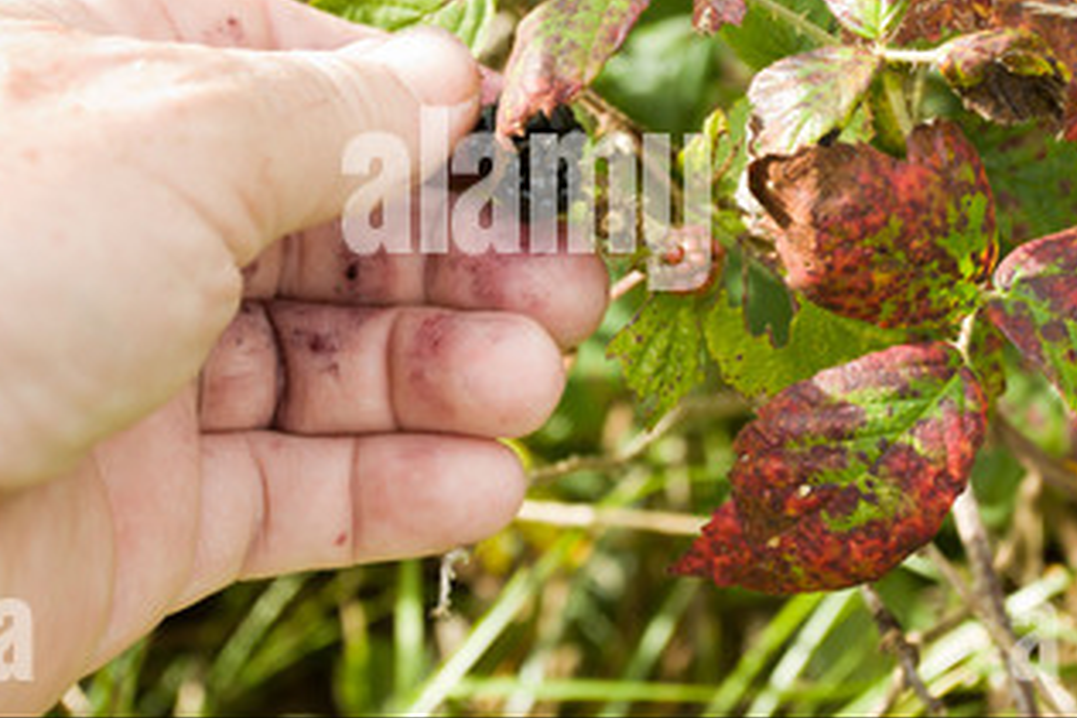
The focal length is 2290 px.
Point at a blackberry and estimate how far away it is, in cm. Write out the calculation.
Location: (531, 155)
Edge pixels: (480, 114), (572, 196)
Size in the image = sqrt((572 - 480)**2 + (196 - 114)**2) = 123 px
Physical size ~ 2.0 cm
Depth = focal length * physical size / size in the image = 2290 * 2.0 / 123 = 37.2 cm
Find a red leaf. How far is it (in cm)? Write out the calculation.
Location: (846, 473)
Edge pixels: (712, 579), (972, 374)
Size in the image = sqrt((972 - 712)**2 + (579 - 374)**2) = 331 px
Physical size ~ 4.7 cm
Depth = focal length * physical size / size in the image = 2290 * 4.7 / 331 = 32.5 cm
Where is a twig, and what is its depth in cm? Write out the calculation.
Location: (993, 600)
Edge pixels: (962, 494), (1030, 716)
Size in the image = sqrt((1030 - 962)**2 + (716 - 494)**2) = 232 px
Physical size ~ 4.1 cm
Depth = focal length * physical size / size in the image = 2290 * 4.1 / 232 = 40.5 cm
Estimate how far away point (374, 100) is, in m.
0.352
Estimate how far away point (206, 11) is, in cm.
39.0
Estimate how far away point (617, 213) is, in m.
0.367
